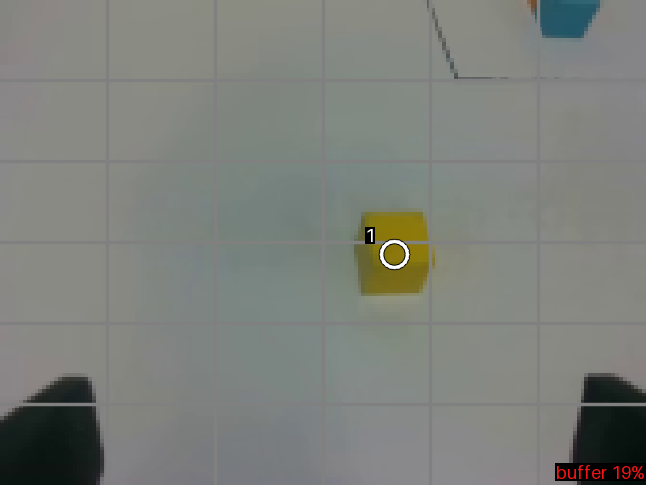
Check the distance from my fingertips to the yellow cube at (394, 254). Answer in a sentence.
The distance from the fingertips to the yellow cube at (394, 254) is 255 mm.
